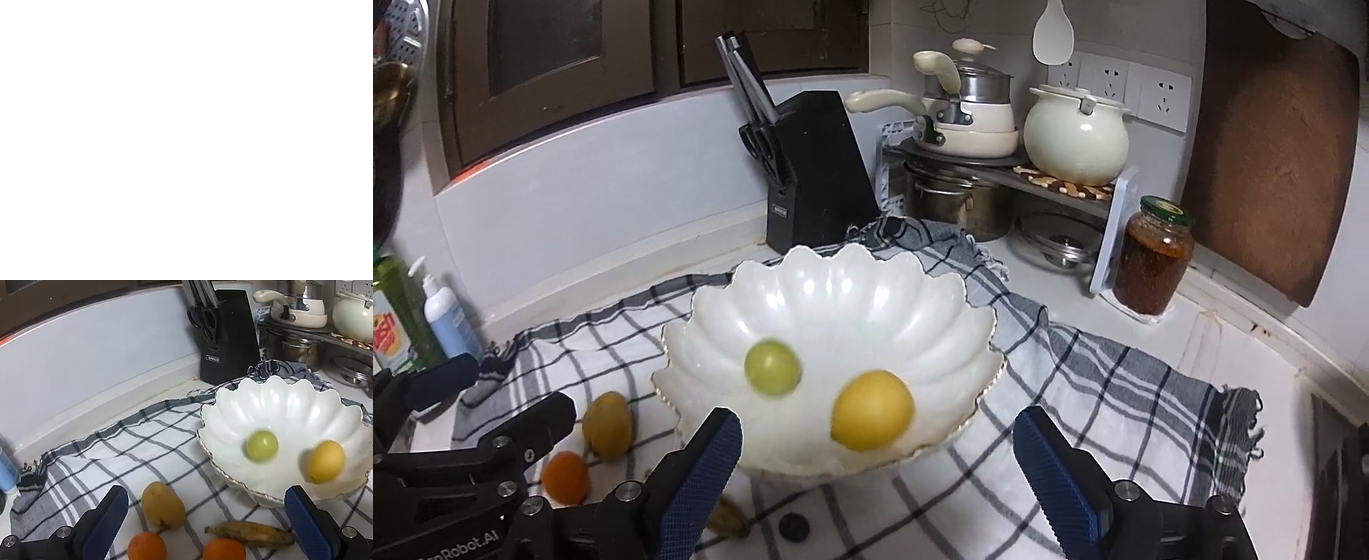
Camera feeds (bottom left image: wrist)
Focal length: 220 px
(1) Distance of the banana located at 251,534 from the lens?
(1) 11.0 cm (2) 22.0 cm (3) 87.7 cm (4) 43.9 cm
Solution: (2)
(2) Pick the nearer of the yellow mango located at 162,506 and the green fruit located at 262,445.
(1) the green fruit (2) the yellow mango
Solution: (2)
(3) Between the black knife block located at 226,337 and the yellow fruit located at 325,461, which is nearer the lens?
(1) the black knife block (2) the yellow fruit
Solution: (2)
